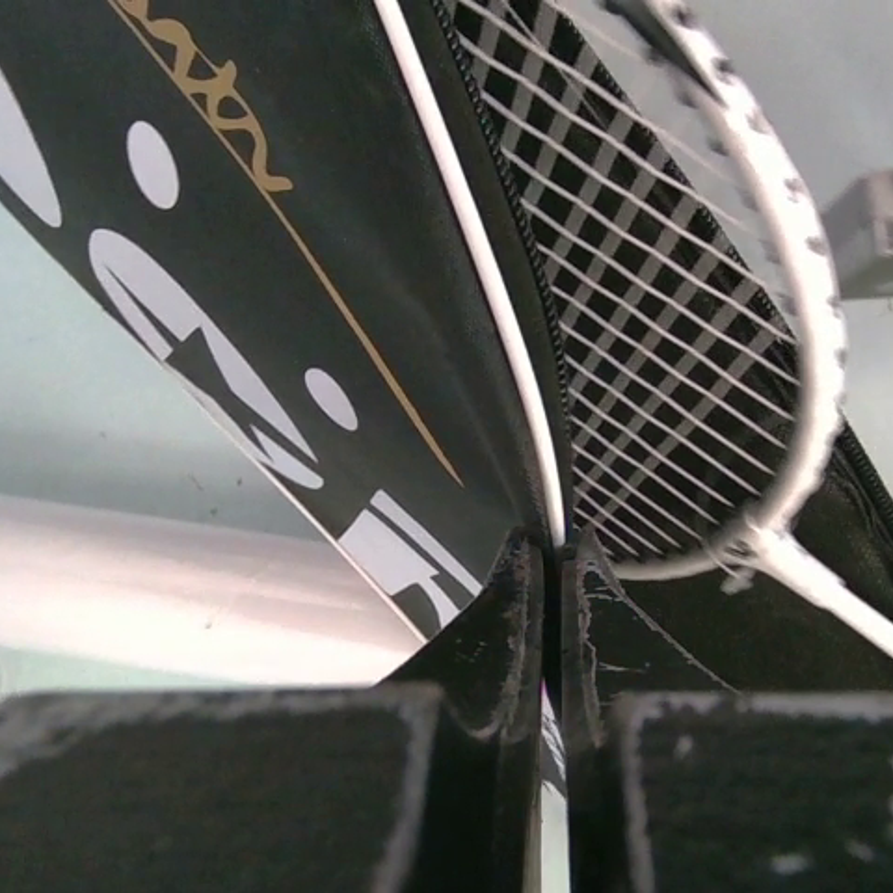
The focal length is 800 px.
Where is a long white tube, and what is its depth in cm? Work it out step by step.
Location: (153, 594)
Edges: (95, 657), (115, 514)
Size in the image = sqrt((115 - 95)^2 + (657 - 514)^2) = 144 px
Physical size ≈ 6.0 cm
Depth = focal length * physical size / size in the image = 800 * 6.0 / 144 = 33.3 cm
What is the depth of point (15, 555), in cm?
32.4
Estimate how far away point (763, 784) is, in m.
0.032
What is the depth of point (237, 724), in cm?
3.3
